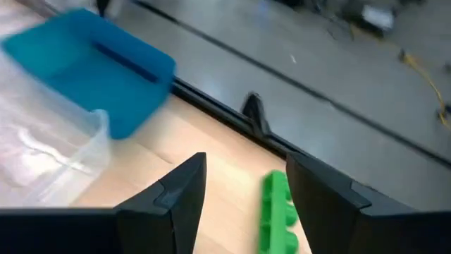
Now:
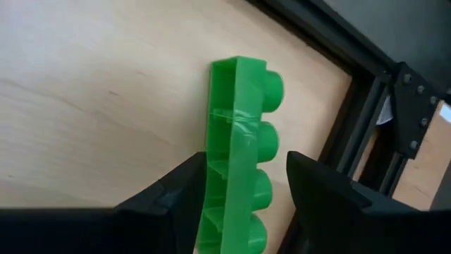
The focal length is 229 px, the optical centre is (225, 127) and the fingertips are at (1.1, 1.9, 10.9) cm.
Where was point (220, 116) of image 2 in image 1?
[266, 195]
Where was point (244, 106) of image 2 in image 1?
[277, 190]
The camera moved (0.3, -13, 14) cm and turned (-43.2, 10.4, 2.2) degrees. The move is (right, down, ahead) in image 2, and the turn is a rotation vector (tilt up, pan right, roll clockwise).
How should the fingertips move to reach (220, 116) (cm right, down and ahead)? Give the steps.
Match in image 1: (266, 195)
Lens distortion: small
With the camera's turn undone = (266, 195) rotated by (43.2, -10.4, -2.2) degrees = (222, 11)
Parallax in y = 11 - 116 = -105 px
Pixels from centre = 11 - 127 = -116 px
Depth = (focal length · move down - pixels from centre · move ahead) / parallax = (229 · (-13) - (-116) · 14) / (-105) = (-2977 - (-1624)) / (-105) = -1353 / (-105) = 12.9 cm
Right of the camera = (x - centre x) · depth / focal length = (220 - 225) · 12.9 / 229 = -0.3 cm
Down from the camera = (y - centre y) · depth / focal length = (116 - 127) · 12.9 / 229 = -0.6 cm
Offset = (right, down, depth) - fingertips = (-0.3, -0.6, 12.9) - (1.1, 1.9, 10.9) = (-1.4, -2.5, 2.0) cm
Between the fingers? no
